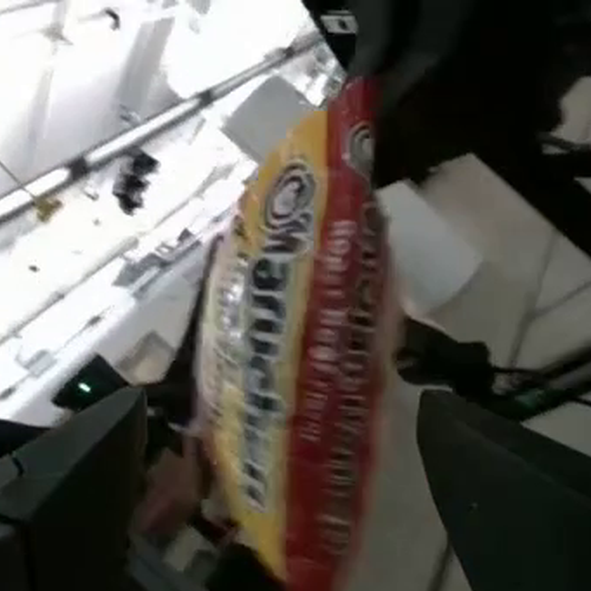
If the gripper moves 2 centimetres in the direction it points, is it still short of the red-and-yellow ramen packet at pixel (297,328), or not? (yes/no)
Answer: Yes
